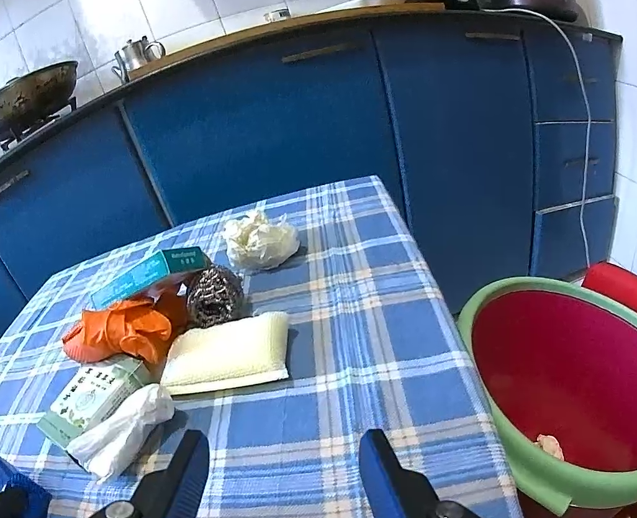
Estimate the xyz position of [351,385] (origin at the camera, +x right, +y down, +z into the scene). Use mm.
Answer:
(20, 73, 213)

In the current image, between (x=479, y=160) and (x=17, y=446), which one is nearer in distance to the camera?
(x=17, y=446)

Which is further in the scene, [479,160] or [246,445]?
[479,160]

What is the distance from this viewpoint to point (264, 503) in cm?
15.8

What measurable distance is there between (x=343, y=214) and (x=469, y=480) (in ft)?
1.02

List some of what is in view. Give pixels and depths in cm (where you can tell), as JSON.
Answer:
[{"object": "teal box", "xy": [151, 271], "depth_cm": 25.1}, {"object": "steel scouring ball", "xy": [216, 296], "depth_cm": 27.4}, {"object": "small pale scrap", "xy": [551, 445]}]

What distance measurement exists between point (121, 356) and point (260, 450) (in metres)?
0.13

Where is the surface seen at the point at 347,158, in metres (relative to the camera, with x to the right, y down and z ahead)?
(0.058, -0.197, 0.726)

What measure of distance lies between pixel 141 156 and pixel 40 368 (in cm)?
43.7

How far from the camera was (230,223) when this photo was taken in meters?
0.35

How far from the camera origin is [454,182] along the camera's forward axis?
2.642 feet

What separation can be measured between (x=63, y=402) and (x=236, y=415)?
135 mm

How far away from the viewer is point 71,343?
24.3cm

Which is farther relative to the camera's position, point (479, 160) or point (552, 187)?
point (552, 187)

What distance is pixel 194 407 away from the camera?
0.23 meters

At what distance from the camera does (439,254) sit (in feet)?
2.89

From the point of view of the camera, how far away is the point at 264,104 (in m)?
0.64

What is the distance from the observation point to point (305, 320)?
0.28m
